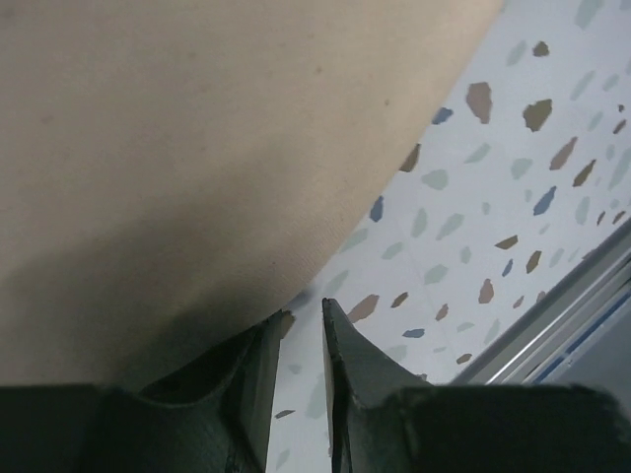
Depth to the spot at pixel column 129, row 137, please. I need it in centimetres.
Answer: Approx. 9.6cm.
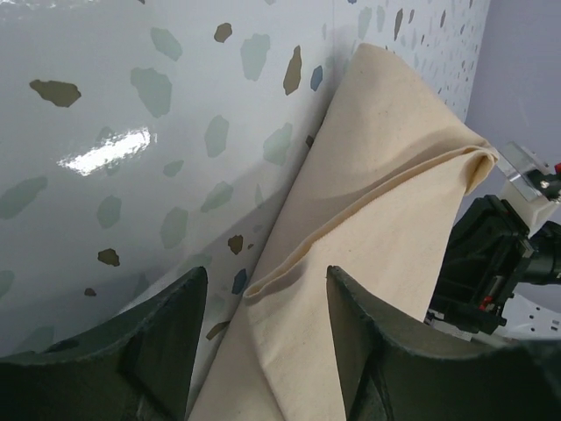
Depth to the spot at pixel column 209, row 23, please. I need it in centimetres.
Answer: Approx. 13.5cm.
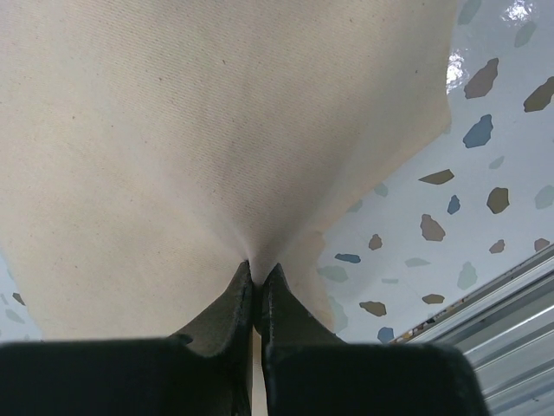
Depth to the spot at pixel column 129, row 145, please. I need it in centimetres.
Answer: Approx. 17.5cm.
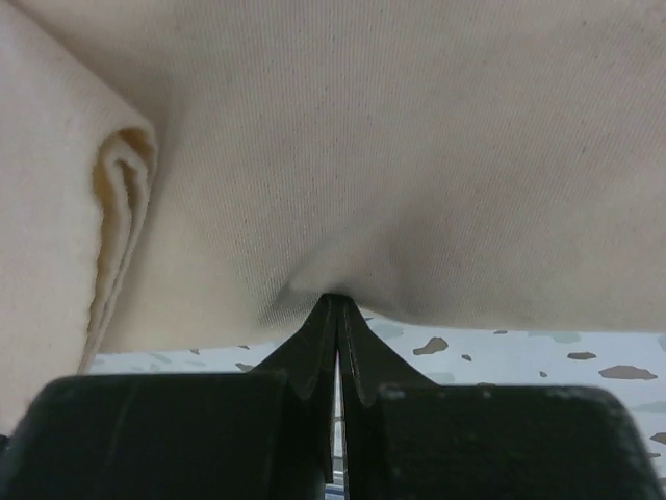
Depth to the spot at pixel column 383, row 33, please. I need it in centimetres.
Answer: Approx. 8.6cm.
